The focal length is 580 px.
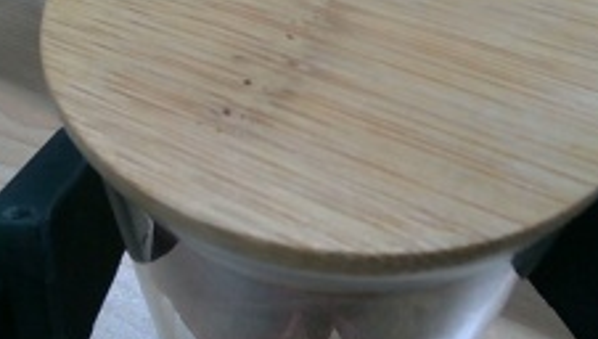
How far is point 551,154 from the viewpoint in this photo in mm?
58

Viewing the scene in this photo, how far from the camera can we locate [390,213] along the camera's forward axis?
0.174ft

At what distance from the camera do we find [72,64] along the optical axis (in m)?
0.061

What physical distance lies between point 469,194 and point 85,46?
4.4 centimetres

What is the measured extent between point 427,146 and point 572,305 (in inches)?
1.79

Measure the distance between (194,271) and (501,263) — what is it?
31mm

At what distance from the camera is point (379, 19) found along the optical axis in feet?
0.224

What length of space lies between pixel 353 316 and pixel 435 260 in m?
0.014

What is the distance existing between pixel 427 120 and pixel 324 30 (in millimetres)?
17

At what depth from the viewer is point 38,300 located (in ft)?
0.225

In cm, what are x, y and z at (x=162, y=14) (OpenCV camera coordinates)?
(-1.6, -1.9, 6.7)

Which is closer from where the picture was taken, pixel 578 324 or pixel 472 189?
pixel 472 189

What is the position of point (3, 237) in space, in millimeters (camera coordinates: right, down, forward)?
(-34, 8, 65)

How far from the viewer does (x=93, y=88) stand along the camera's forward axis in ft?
0.194

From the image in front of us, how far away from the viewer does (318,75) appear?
0.062 m

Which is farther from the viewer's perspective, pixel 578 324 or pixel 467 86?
pixel 578 324

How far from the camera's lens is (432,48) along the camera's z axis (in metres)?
0.066

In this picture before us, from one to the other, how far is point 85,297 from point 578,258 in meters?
0.068

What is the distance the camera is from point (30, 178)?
0.073m

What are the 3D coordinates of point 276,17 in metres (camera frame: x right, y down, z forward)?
(-0.003, -0.018, 0.068)
